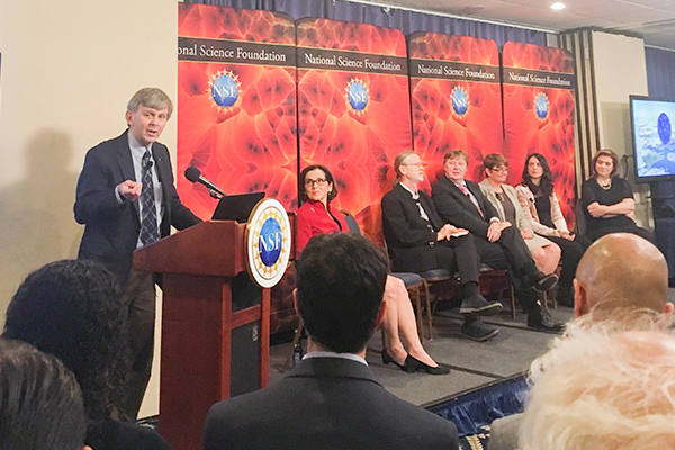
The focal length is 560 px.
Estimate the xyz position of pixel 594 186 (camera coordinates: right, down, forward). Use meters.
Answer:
(2.36, -0.36, 5.13)

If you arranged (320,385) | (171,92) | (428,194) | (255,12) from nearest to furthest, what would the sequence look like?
1. (320,385)
2. (171,92)
3. (255,12)
4. (428,194)

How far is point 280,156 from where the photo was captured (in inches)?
155

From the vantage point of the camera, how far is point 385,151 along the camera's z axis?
442 centimetres

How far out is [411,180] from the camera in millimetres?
4152

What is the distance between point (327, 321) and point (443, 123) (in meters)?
4.00

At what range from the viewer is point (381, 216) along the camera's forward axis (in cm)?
426

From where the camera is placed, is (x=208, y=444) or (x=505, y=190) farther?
(x=505, y=190)

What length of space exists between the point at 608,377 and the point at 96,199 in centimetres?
205

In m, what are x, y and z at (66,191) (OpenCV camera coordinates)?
(-1.29, -0.16, 2.66)

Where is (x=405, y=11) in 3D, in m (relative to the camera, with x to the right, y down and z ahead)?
(0.61, -1.92, 5.04)

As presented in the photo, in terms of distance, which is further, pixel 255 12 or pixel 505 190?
pixel 505 190

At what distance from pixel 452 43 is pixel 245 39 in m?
1.94

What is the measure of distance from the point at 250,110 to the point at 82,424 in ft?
11.2

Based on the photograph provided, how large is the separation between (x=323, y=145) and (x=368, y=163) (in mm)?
419

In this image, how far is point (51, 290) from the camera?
3.48 ft

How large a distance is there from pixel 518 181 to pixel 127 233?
153 inches

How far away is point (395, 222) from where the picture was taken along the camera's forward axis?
3910 millimetres

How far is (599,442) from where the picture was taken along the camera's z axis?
0.41 meters

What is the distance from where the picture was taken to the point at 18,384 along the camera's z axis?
527 mm

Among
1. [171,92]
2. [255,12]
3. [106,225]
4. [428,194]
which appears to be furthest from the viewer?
[428,194]

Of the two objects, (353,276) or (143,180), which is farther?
(143,180)

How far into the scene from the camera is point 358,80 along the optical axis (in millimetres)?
4312
